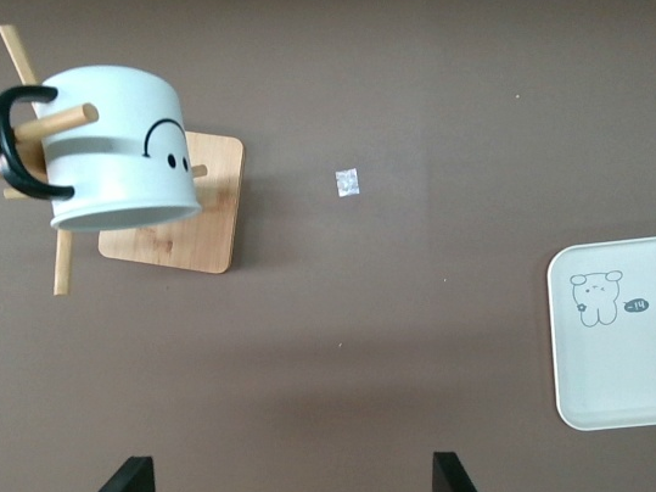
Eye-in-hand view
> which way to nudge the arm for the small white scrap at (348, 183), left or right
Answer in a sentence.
To grasp the small white scrap at (348, 183), the jaws have to slide right.
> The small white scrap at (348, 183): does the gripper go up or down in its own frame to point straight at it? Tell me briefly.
You'd move up.
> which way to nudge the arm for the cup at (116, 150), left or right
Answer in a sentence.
To grasp the cup at (116, 150), the jaws have to slide left.
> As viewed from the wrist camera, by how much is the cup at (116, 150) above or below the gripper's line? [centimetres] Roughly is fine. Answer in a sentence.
The gripper's vertical error to the cup at (116, 150), expressed in its own frame, is 13 cm up.
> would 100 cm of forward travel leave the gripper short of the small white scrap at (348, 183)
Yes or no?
no
